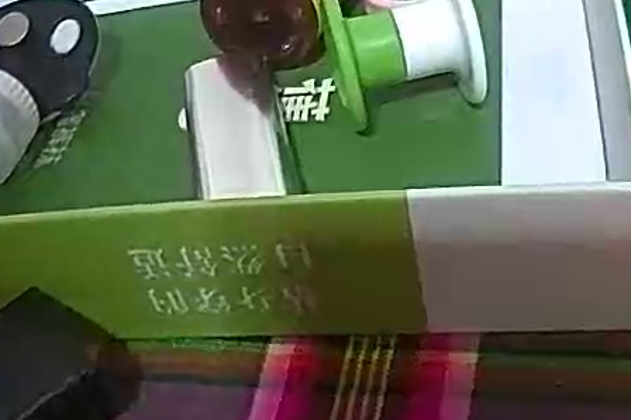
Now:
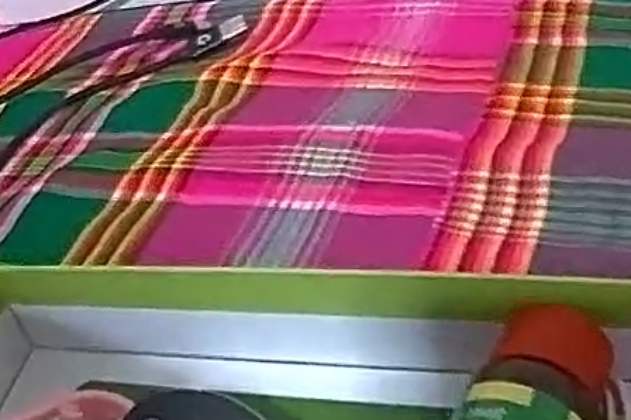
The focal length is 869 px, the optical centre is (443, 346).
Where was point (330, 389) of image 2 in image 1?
[157, 0]
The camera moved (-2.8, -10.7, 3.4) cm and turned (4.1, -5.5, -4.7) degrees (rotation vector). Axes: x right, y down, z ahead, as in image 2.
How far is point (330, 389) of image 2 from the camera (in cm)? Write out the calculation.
Match in image 1: (157, 0)
Lens distortion: too large to triangulate
Estimated depth: about 22.4 cm
